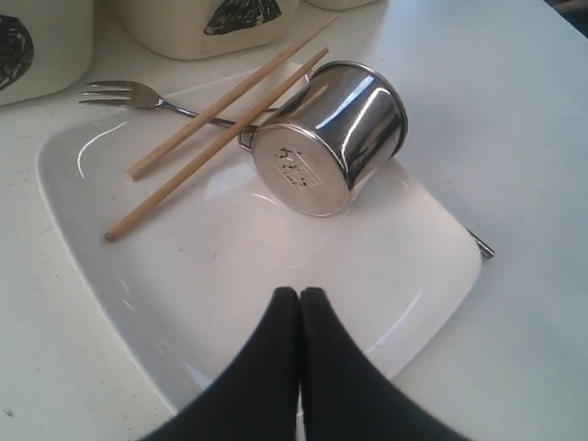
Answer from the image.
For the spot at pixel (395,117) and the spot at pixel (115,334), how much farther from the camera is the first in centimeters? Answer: 5.8 centimeters
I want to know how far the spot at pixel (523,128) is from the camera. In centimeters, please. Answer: 46.6 centimeters
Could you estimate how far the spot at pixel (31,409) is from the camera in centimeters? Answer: 20.9 centimeters
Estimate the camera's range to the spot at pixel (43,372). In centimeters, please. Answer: 21.9 centimeters
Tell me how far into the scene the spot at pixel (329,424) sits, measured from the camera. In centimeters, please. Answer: 6.2 centimeters
